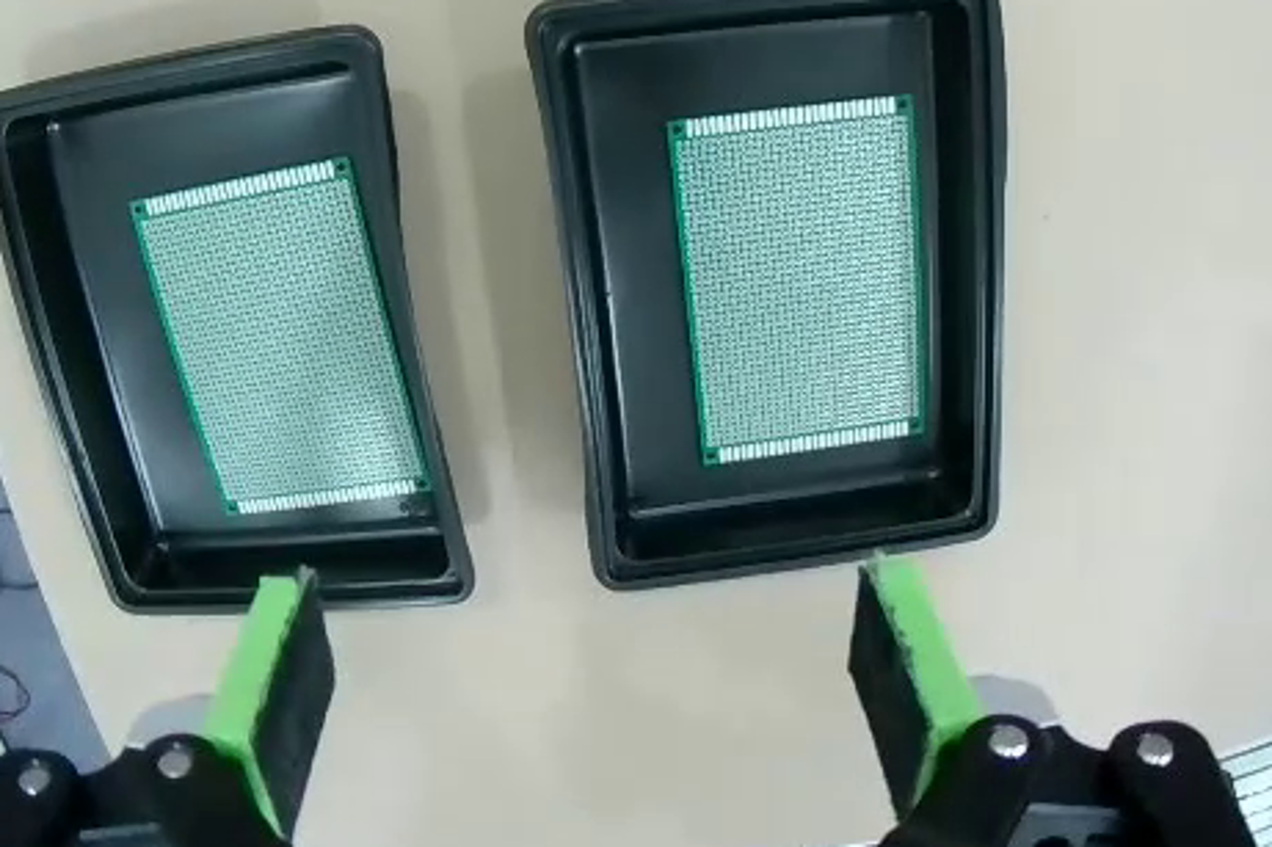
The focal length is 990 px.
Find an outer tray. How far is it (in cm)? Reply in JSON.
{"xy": [70, 158], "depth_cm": 30.2}
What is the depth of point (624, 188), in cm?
31.2
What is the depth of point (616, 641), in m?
0.36
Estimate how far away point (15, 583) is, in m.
1.38
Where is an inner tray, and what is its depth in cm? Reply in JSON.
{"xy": [961, 51], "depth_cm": 27.7}
